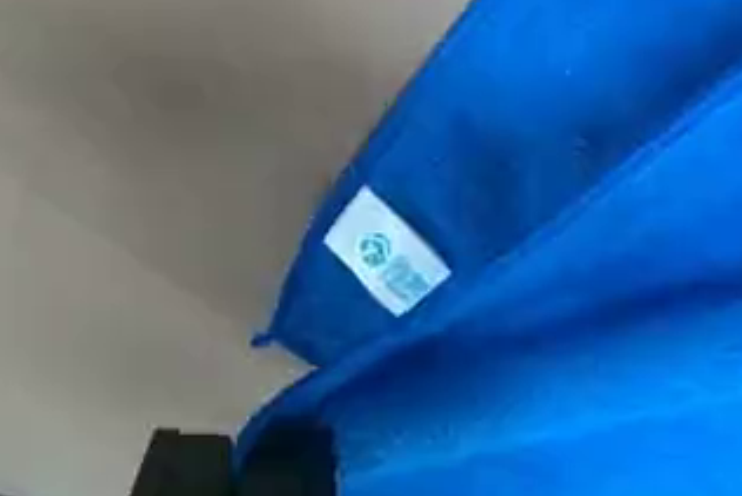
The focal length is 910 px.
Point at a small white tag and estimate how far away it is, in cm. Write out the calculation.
Pixel: (386, 262)
Edges: (357, 279), (410, 226)
Apparent size = sqrt((410 - 357)**2 + (279 - 226)**2) = 75 px
Physical size ~ 2.2 cm
Depth = focal length * physical size / apparent size = 910 * 2.2 / 75 = 26.7 cm
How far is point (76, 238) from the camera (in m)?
0.279
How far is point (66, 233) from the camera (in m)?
0.278
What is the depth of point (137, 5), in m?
0.253
